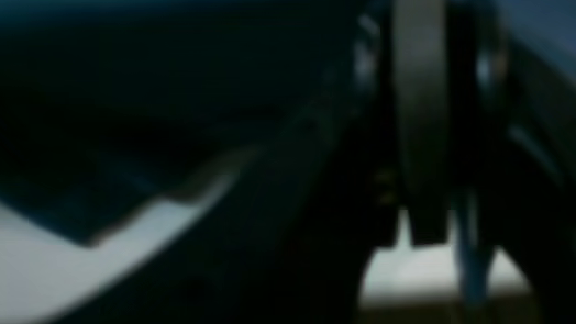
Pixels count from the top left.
Of the two, the point at (x=427, y=78) and the point at (x=113, y=257), which one is farther back? the point at (x=113, y=257)
The point at (x=405, y=278) is how far from the camera? 8.2 inches
From the camera, how far is the point at (x=84, y=199)? 7.4 inches
